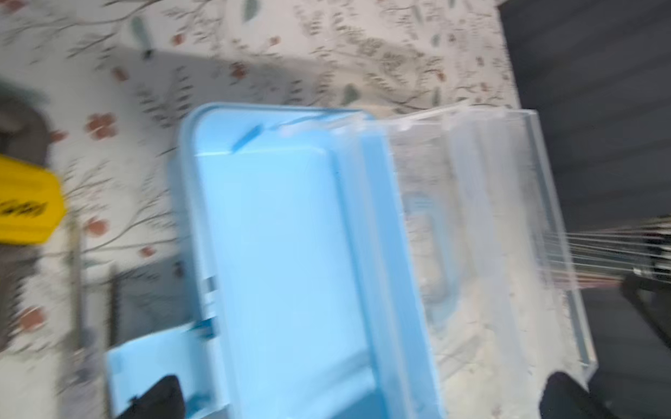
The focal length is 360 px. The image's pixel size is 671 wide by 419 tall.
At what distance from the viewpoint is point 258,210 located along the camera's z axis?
11.64 inches

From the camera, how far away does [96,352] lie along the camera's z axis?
0.751ft

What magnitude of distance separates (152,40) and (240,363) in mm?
226

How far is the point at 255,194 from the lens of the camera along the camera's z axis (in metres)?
0.296

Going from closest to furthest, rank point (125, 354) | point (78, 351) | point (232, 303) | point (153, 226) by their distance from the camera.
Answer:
point (125, 354), point (78, 351), point (153, 226), point (232, 303)

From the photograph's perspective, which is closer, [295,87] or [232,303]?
[232,303]

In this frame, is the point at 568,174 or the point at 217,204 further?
the point at 568,174

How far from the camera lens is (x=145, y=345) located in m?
0.203

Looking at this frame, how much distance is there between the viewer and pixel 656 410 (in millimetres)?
562

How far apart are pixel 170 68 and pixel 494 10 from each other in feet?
1.848

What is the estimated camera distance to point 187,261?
0.262 m

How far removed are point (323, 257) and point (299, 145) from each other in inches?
3.70

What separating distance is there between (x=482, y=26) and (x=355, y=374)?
1.724 feet

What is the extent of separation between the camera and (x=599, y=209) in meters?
0.583

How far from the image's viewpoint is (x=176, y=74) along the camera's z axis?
27.5cm

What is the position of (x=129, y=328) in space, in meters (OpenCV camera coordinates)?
(-0.125, 0.067, 0.239)

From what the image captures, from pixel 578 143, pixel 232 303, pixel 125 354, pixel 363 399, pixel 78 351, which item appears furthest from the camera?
pixel 578 143

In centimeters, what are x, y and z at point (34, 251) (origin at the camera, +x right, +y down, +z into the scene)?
(-15.6, 2.0, 20.6)

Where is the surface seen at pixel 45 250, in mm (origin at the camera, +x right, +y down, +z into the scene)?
(-163, 21, 222)

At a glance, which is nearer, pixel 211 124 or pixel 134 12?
pixel 211 124

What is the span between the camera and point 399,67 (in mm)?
427

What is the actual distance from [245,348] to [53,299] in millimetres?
117

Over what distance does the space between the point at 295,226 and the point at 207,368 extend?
0.132m
